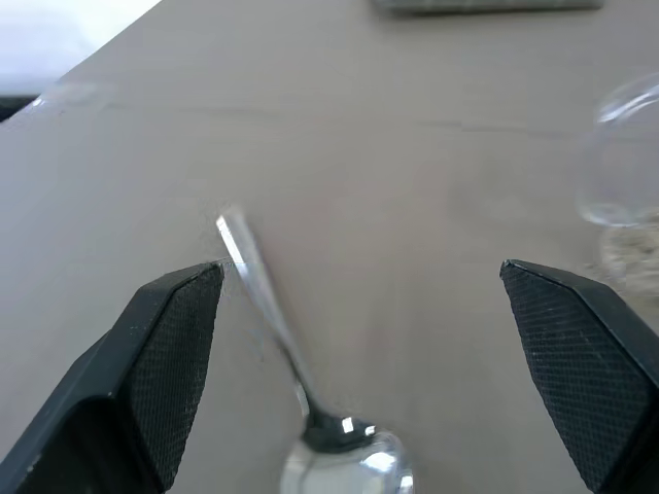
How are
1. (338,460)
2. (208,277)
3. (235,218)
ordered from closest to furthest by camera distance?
1. (208,277)
2. (338,460)
3. (235,218)

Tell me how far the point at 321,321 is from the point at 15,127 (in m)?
0.347

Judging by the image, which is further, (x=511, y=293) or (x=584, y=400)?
(x=511, y=293)

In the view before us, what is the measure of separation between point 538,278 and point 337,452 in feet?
0.319

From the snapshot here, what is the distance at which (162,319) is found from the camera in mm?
68

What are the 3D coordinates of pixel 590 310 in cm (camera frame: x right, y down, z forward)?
(4.5, 1.1, 6.9)

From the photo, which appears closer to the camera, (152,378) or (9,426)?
(152,378)

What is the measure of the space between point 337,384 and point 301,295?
48 mm

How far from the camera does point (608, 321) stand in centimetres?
6.6

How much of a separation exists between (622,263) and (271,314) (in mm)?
162

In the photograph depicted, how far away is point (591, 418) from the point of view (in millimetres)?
68

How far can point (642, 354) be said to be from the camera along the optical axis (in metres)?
0.059

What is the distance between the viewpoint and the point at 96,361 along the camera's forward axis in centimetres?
6.0

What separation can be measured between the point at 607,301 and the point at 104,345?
0.084 metres

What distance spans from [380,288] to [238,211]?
10.0 cm

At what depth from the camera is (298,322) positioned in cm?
18.2

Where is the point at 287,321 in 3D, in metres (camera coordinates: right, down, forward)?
(-0.019, 0.033, 0.183)

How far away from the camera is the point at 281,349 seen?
0.172 m

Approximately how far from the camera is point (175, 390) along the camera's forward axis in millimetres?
72

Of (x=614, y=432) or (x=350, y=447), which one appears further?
(x=350, y=447)

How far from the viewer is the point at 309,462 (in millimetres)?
141

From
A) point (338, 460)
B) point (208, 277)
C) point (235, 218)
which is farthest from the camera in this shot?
point (235, 218)

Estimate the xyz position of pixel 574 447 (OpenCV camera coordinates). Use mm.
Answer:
(44, 37, 73)
